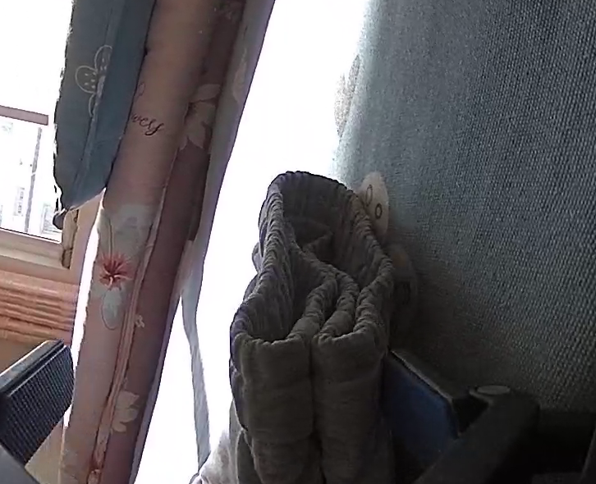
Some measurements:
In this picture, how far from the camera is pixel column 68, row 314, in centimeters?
Roughly 280.1 cm from the viewpoint.
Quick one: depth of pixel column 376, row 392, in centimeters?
The depth is 12.4 cm.
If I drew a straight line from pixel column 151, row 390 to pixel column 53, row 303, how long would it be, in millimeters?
Looks like 1685 mm.
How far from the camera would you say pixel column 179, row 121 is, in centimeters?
That's 109.6 cm.
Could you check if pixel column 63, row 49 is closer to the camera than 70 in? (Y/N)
Y
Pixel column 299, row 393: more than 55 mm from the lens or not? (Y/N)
Y
